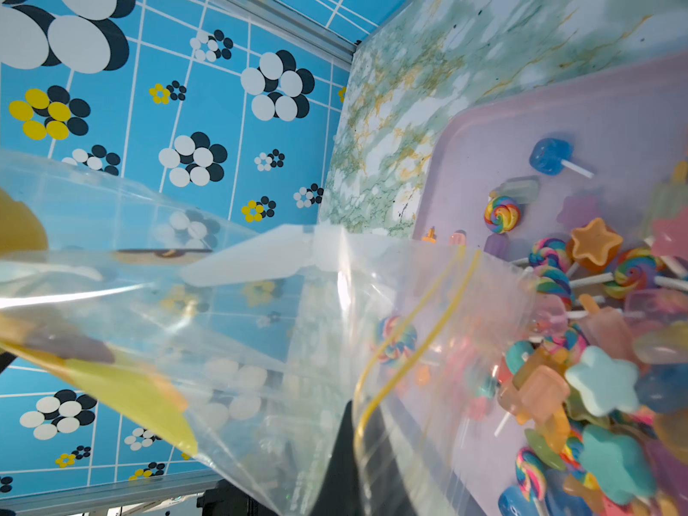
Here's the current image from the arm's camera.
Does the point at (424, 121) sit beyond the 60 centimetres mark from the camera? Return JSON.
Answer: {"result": false}
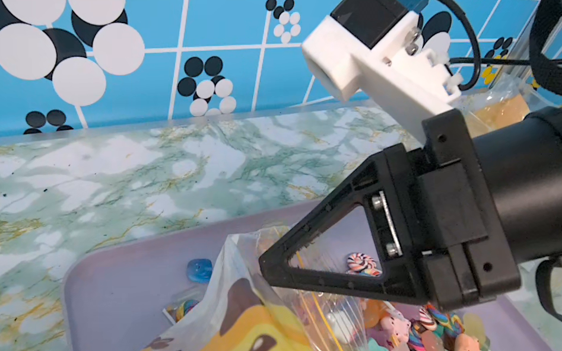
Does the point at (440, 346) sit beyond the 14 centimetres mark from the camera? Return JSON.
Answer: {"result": true}
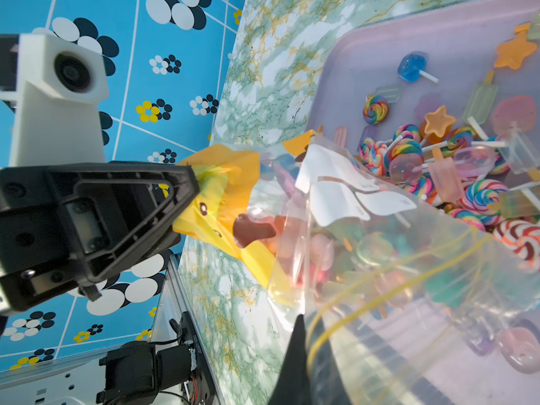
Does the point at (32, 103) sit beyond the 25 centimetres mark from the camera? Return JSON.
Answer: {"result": false}
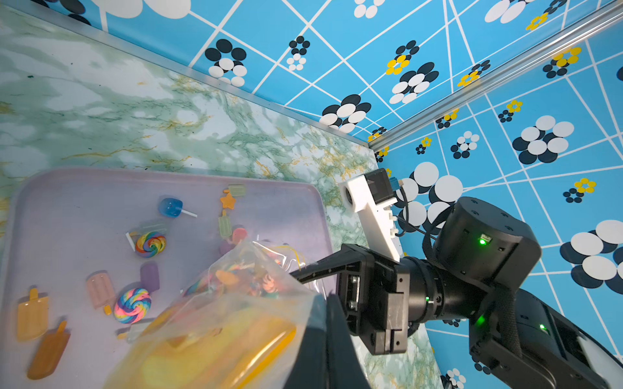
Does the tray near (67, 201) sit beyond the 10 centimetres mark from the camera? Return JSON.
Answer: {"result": true}
